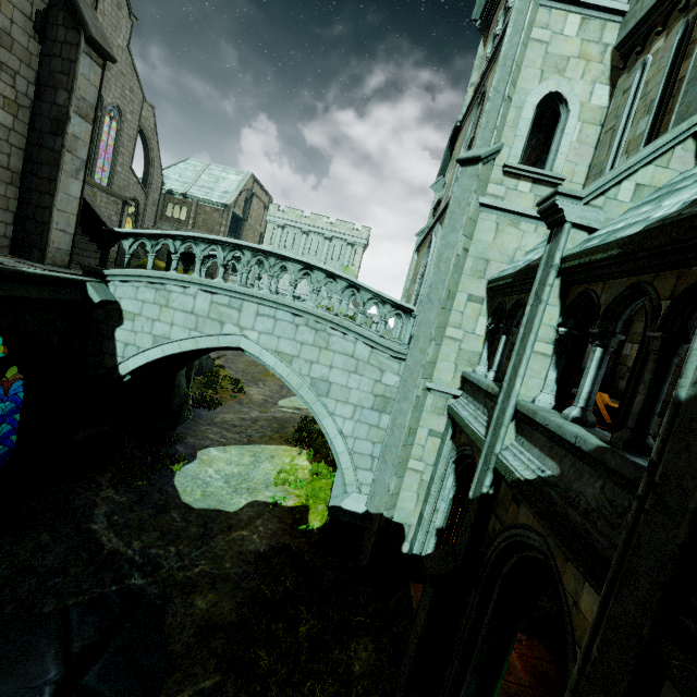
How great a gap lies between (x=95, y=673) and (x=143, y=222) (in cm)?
3963

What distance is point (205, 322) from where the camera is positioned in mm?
9609

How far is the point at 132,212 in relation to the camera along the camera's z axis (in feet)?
115

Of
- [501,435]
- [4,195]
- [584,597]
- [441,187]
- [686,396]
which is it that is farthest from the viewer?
[441,187]

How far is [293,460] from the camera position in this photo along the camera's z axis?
1430 cm

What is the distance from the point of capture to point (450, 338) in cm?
899

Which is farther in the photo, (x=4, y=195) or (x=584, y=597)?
(x=4, y=195)

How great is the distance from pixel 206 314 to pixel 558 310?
830cm

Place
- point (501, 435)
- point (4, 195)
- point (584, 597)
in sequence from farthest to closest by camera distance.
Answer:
point (4, 195) > point (501, 435) > point (584, 597)

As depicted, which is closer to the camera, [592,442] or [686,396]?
[686,396]

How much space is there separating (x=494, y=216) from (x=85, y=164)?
1149 cm

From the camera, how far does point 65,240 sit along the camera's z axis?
10062 millimetres

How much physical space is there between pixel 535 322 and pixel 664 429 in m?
2.90

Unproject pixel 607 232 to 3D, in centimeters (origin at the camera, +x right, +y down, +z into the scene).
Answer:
(357, -160, 481)

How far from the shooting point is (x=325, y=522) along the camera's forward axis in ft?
35.4

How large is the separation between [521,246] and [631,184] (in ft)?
11.2

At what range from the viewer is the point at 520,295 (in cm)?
729

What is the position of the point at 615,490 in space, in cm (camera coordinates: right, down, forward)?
(266, 141, 346)

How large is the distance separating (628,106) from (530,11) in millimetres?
3241

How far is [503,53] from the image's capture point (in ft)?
27.5

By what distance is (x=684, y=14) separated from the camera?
250 inches

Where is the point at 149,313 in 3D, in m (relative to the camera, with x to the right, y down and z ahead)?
(-5.52, -0.98, 9.67)

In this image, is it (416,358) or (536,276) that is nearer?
(536,276)
